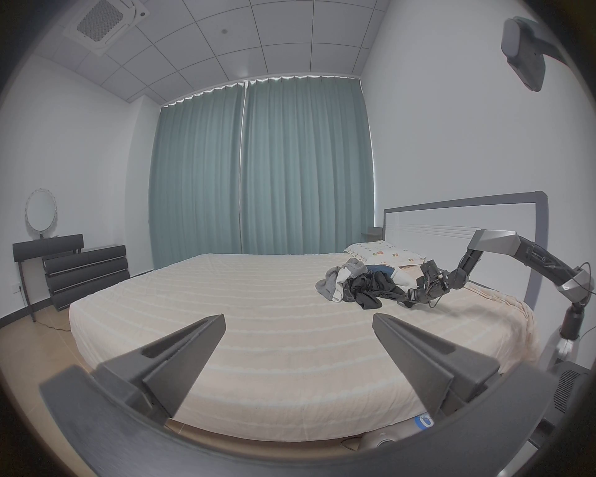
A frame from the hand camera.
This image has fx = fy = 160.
**Question:** Depth reading at the point at column 415, row 188? Use a full sentence.
**Answer:** From where the picture was taken, the point at column 415, row 188 is about 1.08 metres away.

**Question:** What's the camera depth reading for the point at column 200, row 249? Use a full sentence.
**Answer:** The camera sees the point at column 200, row 249 at a depth of 2.06 metres.

**Question:** what's the gap in depth from the point at column 305, row 318 to the point at column 188, row 211
Use a full sentence.
**Answer:** Subtracting the depth of the point at column 305, row 318 from that of the point at column 188, row 211 gives 1.47 metres.

**Question:** Estimate how far the point at column 188, row 211 lies from the point at column 306, row 225 in the physical scene. Use a full sentence.
**Answer:** The distance separating the point at column 306, row 225 and the point at column 188, row 211 is roughly 1.66 metres.

**Question:** Checking: how far is the point at column 306, row 225 from my camera right now? Use a full sentence.
**Answer:** The camera is separated from the point at column 306, row 225 by 1.97 metres.

**Question:** Quick one: depth of the point at column 349, row 96? Use a full sentence.
**Answer:** The camera depth at the point at column 349, row 96 is 1.75 metres.

**Question:** How far away from the viewer does the point at column 322, row 252 sit? Use a full sentence.
**Answer:** In camera coordinates, the point at column 322, row 252 has a depth of 2.00 metres.

**Question:** Calculate the distance from the point at column 349, row 96 to the point at column 305, row 318. Use a full sentence.
**Answer:** distance from the point at column 349, row 96 to the point at column 305, row 318 is roughly 2.67 metres

